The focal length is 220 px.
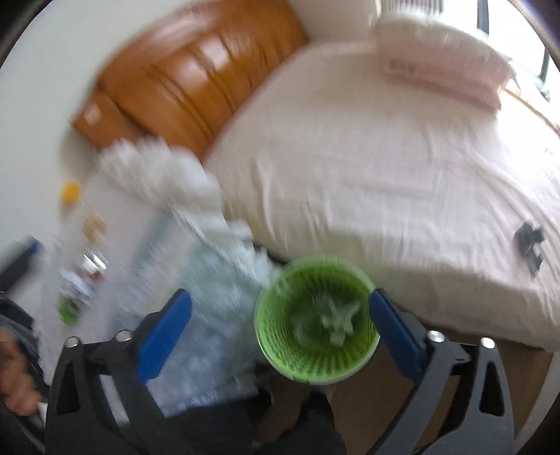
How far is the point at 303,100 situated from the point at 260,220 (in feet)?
1.911

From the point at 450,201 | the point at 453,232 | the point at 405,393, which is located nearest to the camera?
the point at 453,232

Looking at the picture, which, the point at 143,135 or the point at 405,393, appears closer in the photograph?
the point at 143,135

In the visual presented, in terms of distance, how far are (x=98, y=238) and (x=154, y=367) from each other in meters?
0.381

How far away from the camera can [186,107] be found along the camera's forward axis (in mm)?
644

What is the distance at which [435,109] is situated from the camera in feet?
1.987

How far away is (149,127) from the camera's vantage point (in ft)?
1.838

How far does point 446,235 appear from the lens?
420 mm

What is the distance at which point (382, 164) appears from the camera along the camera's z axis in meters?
0.568

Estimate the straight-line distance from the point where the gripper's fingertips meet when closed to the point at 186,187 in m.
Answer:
0.225

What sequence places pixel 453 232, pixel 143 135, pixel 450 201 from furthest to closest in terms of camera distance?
pixel 143 135, pixel 450 201, pixel 453 232

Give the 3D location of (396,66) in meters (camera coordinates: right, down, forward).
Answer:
(0.523, -0.734, 0.646)

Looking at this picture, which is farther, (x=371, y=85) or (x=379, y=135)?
(x=371, y=85)

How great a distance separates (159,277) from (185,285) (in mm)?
51

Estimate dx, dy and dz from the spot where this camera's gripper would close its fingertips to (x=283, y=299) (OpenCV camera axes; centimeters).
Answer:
(0.9, 14.3, 41.8)

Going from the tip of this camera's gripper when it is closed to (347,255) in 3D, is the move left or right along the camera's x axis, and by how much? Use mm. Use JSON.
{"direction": "right", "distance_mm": 161}

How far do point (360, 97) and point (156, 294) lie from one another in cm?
94.9

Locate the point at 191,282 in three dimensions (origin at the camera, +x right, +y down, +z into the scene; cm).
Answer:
(-14.3, 8.4, 32.3)

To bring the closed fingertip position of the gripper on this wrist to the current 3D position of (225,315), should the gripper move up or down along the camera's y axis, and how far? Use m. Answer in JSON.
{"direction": "down", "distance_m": 0.140}

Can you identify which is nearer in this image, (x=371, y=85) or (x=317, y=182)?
(x=317, y=182)

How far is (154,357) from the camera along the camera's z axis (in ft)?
0.232

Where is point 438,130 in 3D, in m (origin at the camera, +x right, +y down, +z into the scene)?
(0.575, -0.364, 0.563)

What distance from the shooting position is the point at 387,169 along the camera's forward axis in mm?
553

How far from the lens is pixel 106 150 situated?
487 mm

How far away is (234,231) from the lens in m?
0.369

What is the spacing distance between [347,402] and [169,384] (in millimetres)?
781

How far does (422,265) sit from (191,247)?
475 mm
